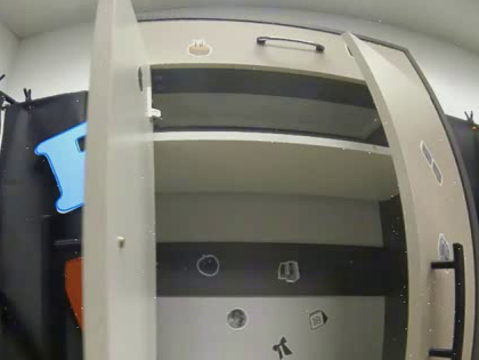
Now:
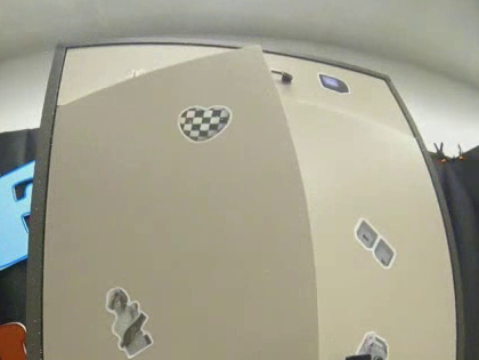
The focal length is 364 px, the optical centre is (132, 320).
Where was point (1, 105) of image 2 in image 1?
[51, 72]
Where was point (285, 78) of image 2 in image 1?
[317, 47]
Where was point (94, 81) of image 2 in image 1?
[161, 48]
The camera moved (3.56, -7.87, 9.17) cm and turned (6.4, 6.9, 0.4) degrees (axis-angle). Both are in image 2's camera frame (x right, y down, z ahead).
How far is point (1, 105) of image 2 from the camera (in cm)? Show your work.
Match in image 1: (51, 72)
Lens distortion: too large to triangulate
Depth ≈ 117.8 cm
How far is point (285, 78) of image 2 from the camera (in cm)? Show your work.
Match in image 1: (317, 47)
Lens distortion: too large to triangulate
Depth ≈ 34.7 cm
